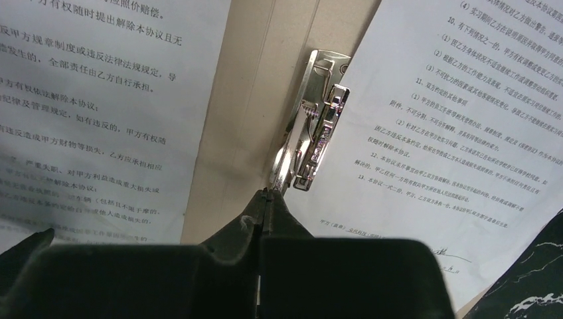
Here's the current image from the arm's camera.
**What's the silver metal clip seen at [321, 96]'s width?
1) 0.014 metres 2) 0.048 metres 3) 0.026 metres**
3

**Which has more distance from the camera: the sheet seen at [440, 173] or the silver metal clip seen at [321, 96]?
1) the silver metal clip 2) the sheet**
2

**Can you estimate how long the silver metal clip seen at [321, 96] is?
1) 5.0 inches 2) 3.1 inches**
2

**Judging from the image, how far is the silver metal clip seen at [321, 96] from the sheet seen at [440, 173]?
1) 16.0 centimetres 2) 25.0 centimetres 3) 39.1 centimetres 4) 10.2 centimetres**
4

